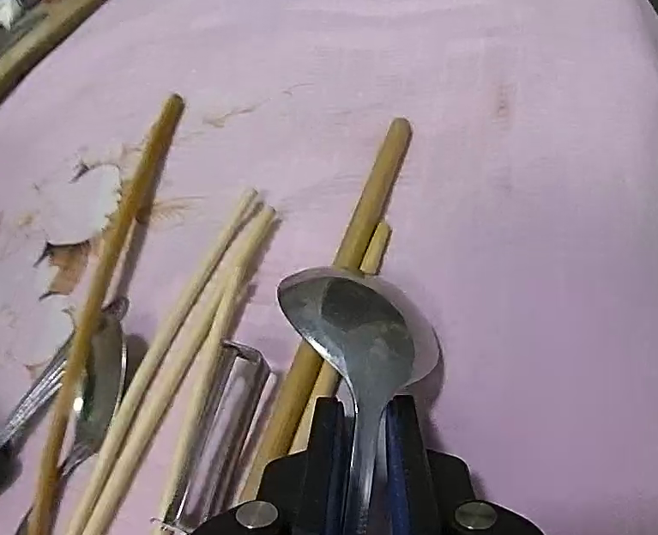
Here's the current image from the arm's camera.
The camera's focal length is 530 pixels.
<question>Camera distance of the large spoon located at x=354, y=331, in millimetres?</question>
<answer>128 mm.</answer>
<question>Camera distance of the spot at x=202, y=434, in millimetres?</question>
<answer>137 mm.</answer>
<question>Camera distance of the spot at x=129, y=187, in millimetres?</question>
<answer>226 mm.</answer>
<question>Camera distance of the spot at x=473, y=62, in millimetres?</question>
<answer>222 mm.</answer>
